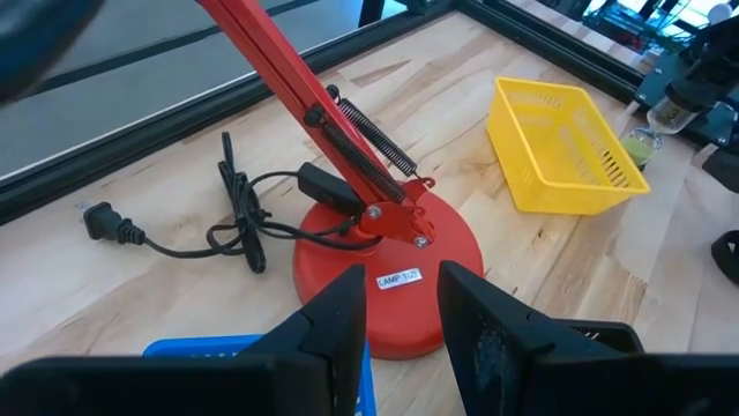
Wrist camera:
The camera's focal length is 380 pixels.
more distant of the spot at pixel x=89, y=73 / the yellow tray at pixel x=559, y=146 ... The spot at pixel x=89, y=73
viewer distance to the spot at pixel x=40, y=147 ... 1.331 m
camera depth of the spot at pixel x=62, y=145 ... 1.356 m
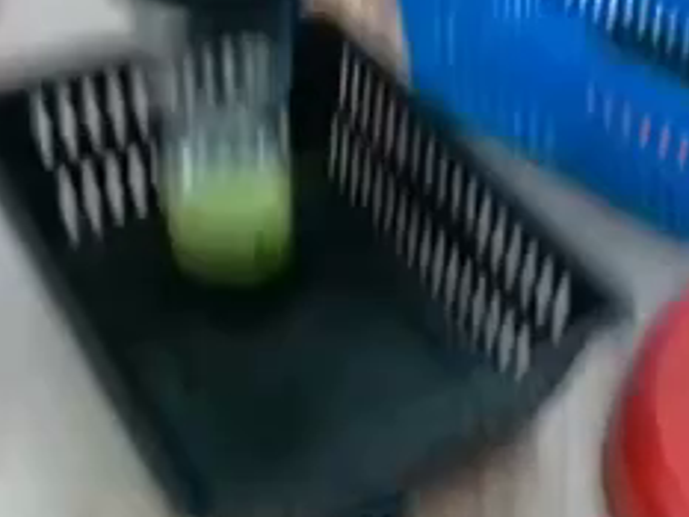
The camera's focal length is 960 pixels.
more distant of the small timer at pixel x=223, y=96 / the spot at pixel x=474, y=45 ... The spot at pixel x=474, y=45
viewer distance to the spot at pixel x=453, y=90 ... 0.351 m
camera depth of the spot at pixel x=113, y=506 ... 0.246 m
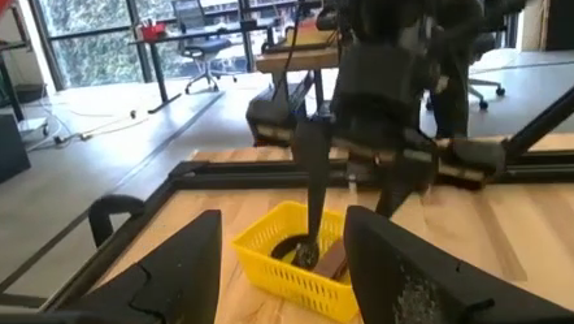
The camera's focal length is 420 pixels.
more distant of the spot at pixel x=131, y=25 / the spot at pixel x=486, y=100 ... The spot at pixel x=131, y=25
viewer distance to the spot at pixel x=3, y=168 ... 3.198 m
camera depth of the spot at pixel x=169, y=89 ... 4.954 m
